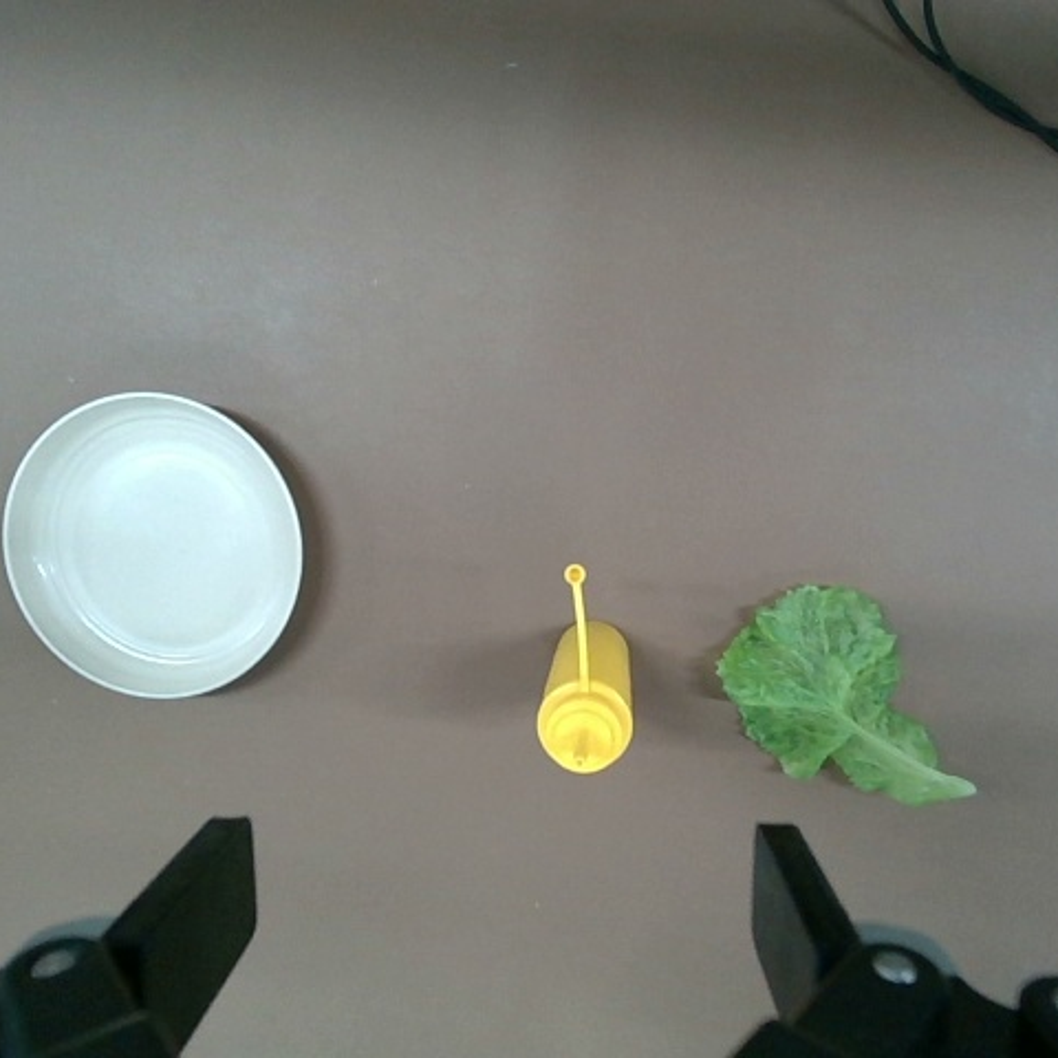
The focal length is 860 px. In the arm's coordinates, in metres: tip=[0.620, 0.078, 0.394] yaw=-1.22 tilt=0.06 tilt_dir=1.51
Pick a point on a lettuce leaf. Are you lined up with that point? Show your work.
Lettuce leaf: pixel (810, 673)
Going straight down, the gripper lands at: (573, 602)
Error right in the image ~ 0.145 m
Error up in the image ~ -0.065 m
Image right, in the arm's axes = (cos(yaw), sin(yaw)) = (cos(-1.22), sin(-1.22)) = (0.344, -0.939)
Image up, in the arm's axes = (-sin(yaw), cos(yaw)) = (0.939, 0.344)
Move = error right * image right + error up * image up = 0.145 * (0.344, -0.939) + (-0.065) * (0.939, 0.344) = (-0.011, -0.159) m
New position = tip + move = (0.620, 0.078) + (-0.011, -0.159) = (0.609, -0.081) m
Distance to move = sqrt((-0.011)**2 + (-0.159)**2) = 0.159 m
Lined up (within 0.02 m)? 0.159 >= 0.02, so no
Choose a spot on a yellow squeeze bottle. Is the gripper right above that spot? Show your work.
Yellow squeeze bottle: pixel (585, 717)
Going straight down, the gripper lands at: (573, 602)
Error right in the image ~ 0.007 m
Error up in the image ~ -0.051 m
Image right, in the arm's axes = (cos(yaw), sin(yaw)) = (cos(-1.22), sin(-1.22)) = (0.344, -0.939)
Image up, in the arm's axes = (-sin(yaw), cos(yaw)) = (0.939, 0.344)
Move = error right * image right + error up * image up = 0.007 * (0.344, -0.939) + (-0.051) * (0.939, 0.344) = (-0.045, -0.024) m
New position = tip + move = (0.620, 0.078) + (-0.045, -0.024) = (0.575, 0.054) m
Distance to move = sqrt((-0.045)**2 + (-0.024)**2) = 0.051 m
Lined up (within 0.02 m)? 0.051 >= 0.02, so no
